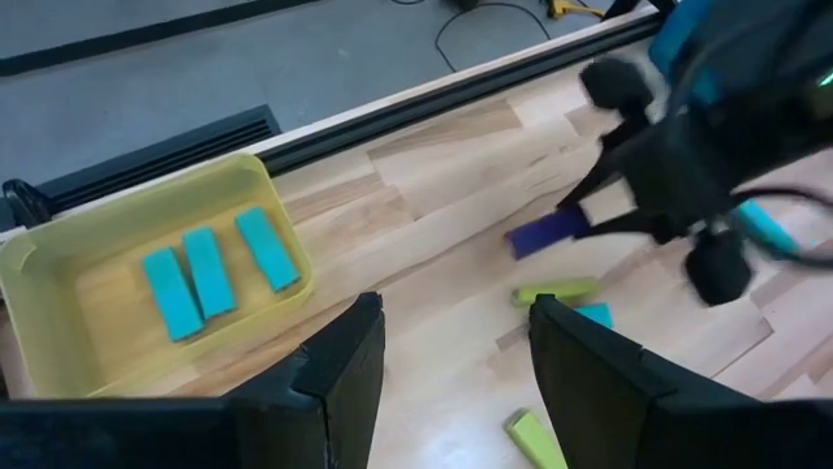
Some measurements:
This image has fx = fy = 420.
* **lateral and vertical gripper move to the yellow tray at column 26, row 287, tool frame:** 288 millimeters left and 77 millimeters down
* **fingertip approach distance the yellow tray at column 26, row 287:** 167 millimeters
